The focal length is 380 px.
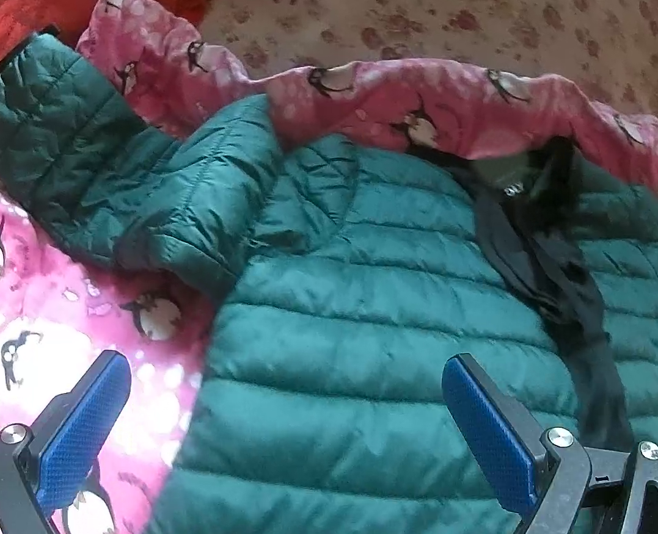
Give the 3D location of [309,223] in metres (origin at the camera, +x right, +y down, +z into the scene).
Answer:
(-0.014, -0.031, 0.268)

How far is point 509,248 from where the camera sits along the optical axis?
0.276m

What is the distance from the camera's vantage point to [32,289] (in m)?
0.226

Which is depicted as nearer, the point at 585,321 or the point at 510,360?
the point at 510,360

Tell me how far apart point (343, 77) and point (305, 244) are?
0.194 metres

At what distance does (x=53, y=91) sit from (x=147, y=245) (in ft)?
0.615

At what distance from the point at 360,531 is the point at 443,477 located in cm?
4.4

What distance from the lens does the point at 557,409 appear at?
0.174 m

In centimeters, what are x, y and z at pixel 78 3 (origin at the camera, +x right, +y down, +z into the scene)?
(-24.2, -26.6, 24.3)

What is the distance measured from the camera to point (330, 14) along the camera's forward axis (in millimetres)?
340

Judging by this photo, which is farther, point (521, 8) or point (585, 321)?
point (521, 8)

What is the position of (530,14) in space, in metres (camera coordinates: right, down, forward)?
(0.241, -0.281, 0.311)

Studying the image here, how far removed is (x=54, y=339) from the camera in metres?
0.198

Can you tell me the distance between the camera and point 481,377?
0.324 feet

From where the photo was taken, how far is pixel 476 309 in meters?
0.225

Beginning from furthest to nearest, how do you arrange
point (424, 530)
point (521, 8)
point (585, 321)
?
1. point (521, 8)
2. point (585, 321)
3. point (424, 530)

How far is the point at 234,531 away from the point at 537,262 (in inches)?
10.80

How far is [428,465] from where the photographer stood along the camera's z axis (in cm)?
14.9

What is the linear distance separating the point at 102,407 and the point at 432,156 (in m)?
0.342

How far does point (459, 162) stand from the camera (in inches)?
13.37

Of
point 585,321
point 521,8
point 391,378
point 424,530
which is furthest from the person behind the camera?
point 521,8

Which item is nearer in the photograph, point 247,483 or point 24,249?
point 247,483

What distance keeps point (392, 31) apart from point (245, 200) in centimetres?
27.8
